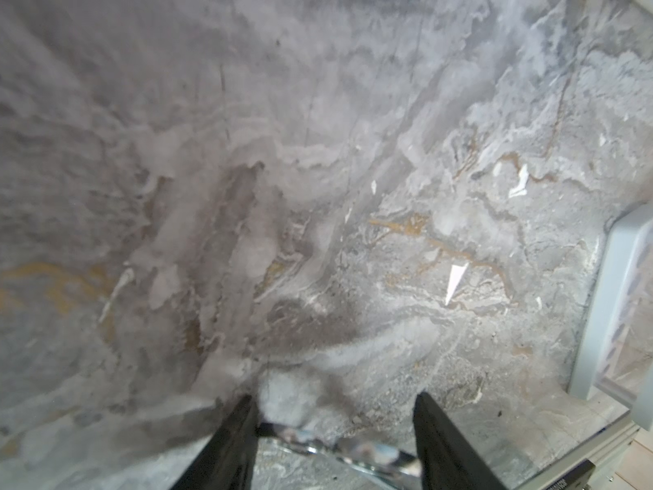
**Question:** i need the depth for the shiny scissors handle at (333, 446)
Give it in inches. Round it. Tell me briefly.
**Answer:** 5 in, roughly.

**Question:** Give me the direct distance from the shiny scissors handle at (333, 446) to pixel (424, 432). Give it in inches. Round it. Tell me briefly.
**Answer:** It's about 2 in.

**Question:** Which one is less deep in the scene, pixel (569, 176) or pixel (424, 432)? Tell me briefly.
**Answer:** Pixel (424, 432) is closest.

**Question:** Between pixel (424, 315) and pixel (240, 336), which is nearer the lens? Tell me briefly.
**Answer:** That's pixel (240, 336).

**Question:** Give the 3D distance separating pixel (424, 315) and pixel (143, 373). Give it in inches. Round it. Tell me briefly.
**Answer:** The distance is about 4 in.

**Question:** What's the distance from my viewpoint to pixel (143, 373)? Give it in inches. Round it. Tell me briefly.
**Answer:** Roughly 3 in.

